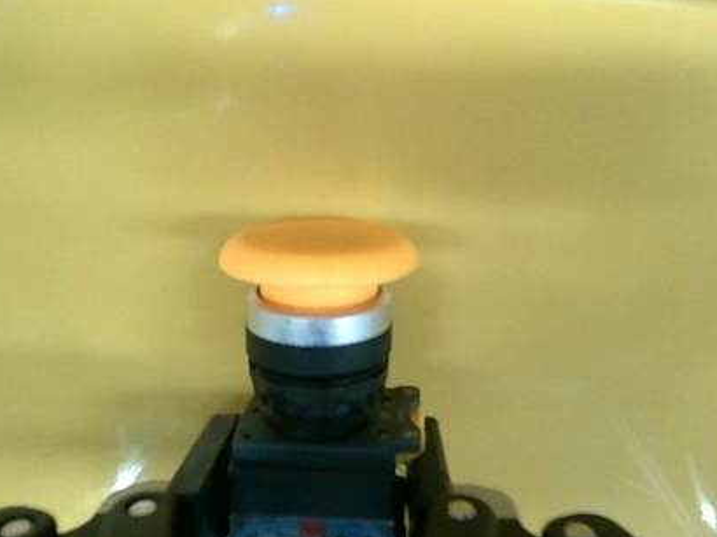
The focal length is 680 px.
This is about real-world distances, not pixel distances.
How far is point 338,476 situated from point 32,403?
85 mm

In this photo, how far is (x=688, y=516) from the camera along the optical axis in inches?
7.96

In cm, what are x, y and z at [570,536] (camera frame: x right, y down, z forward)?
(3.4, 4.2, 11.0)

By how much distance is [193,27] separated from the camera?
137 millimetres

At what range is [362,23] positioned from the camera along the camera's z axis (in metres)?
0.139

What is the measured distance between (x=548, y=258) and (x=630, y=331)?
3.2cm

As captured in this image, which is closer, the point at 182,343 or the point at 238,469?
the point at 238,469

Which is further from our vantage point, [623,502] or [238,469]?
[623,502]

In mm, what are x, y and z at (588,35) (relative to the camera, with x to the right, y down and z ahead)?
(50, -51, 143)

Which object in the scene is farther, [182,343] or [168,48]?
[182,343]

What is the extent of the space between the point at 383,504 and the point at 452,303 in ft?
0.172

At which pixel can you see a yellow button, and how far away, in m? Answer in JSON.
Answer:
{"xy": [319, 258], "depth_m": 0.133}

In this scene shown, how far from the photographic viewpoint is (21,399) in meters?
0.171

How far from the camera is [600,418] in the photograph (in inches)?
7.30

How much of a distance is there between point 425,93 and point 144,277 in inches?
3.05

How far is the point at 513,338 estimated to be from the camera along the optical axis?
173 mm

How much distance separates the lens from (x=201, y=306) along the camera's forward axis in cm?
16.4

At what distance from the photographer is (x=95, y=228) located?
6.06 inches
